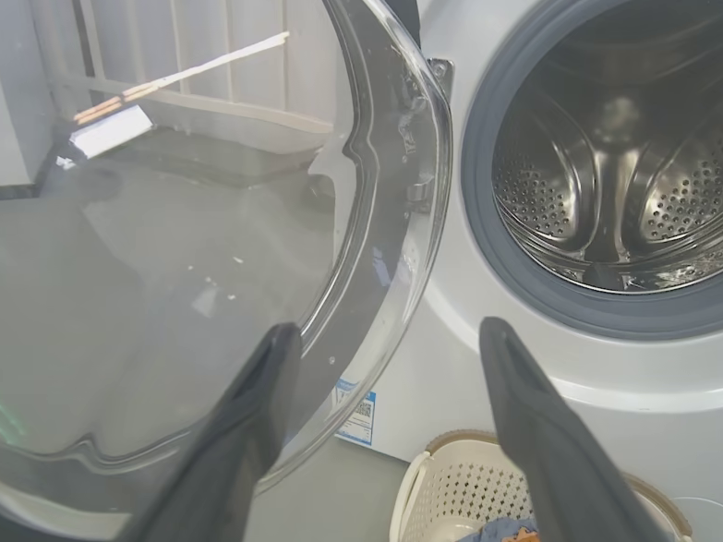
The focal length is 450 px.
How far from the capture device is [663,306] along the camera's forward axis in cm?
40.7

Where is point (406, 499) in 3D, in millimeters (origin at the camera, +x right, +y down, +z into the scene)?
(43, 216, 432)

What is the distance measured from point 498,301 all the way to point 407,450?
25.9 cm

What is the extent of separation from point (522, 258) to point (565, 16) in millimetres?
220

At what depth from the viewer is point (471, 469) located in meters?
0.534

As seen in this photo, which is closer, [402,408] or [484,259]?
[484,259]

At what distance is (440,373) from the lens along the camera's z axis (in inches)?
20.37

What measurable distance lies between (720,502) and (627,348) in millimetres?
210

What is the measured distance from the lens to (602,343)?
1.446 ft

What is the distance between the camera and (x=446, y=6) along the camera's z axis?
34.2 cm

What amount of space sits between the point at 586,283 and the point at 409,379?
0.750 ft

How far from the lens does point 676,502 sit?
47.3cm

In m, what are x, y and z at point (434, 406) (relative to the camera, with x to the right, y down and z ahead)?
(0.088, 0.164, 0.546)

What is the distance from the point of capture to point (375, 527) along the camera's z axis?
55.8 centimetres

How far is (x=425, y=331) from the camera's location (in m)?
0.497

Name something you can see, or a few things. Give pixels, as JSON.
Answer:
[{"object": "door", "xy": [87, 210]}]

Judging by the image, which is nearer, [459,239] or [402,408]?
[459,239]
